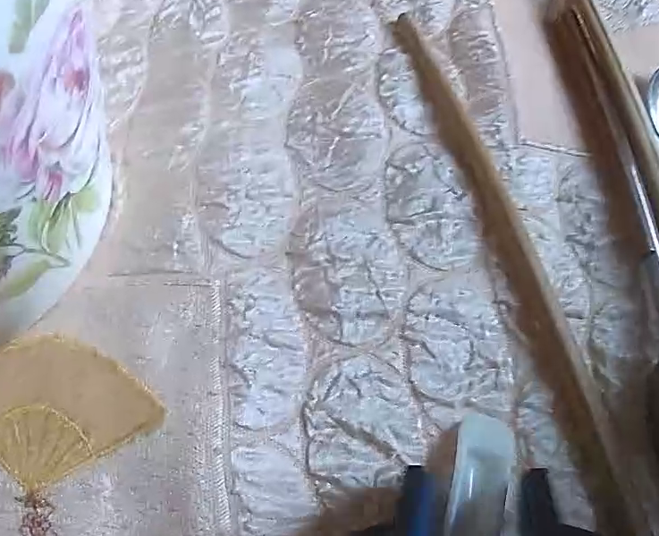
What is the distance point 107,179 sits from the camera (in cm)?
15.7

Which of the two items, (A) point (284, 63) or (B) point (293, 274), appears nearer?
(B) point (293, 274)

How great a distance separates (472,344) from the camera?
0.140 m

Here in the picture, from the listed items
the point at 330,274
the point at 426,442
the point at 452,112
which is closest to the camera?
the point at 426,442

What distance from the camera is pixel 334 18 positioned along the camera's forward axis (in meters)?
0.192

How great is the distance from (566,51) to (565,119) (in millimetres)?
38

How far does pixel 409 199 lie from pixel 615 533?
0.111 meters

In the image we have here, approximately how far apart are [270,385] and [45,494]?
68 millimetres

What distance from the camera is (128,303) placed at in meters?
0.146

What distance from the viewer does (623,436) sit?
129 millimetres

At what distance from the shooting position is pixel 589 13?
0.189 metres

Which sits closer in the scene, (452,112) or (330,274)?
(330,274)

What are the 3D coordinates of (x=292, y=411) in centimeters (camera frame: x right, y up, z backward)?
(-1.0, -3.4, -13.2)

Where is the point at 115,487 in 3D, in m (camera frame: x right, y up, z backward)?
(-0.056, -0.051, -0.123)

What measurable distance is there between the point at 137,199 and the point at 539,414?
0.431 feet

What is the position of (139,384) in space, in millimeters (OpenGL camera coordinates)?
(-50, -28, -135)

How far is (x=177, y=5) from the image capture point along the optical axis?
0.634 ft

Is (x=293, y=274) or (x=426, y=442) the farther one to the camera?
(x=293, y=274)

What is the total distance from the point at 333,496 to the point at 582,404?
0.070m

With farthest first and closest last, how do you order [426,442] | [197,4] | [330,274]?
[197,4] → [330,274] → [426,442]

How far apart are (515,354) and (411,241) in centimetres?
4.3

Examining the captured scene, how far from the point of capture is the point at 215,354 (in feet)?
0.455

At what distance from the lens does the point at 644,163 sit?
0.526 feet
